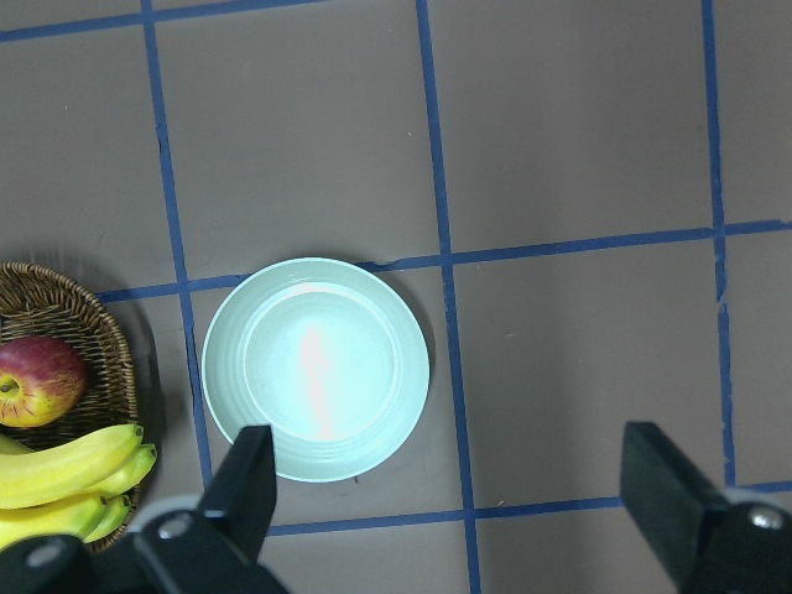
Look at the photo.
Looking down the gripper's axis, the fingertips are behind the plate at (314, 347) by 34.6 cm.
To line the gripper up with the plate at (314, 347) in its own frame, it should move 10.1 cm to the left and 8.1 cm down.
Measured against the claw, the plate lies left.
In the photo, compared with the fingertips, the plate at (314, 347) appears higher.
